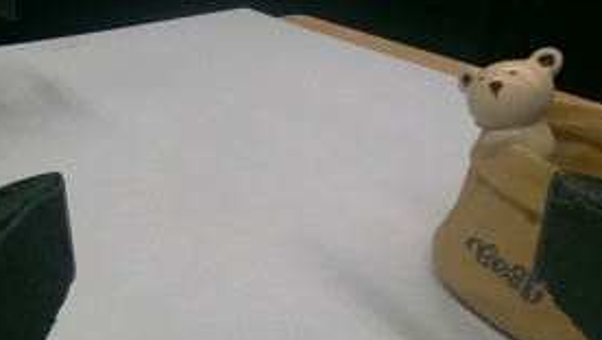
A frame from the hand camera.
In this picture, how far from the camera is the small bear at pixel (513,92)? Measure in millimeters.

166 millimeters

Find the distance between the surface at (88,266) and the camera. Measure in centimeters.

21.8 centimeters

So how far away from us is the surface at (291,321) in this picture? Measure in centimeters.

20.0 centimeters

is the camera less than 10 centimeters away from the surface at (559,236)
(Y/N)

Y

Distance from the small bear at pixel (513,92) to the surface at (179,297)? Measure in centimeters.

15.5 centimeters

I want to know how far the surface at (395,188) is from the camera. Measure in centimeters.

29.1 centimeters

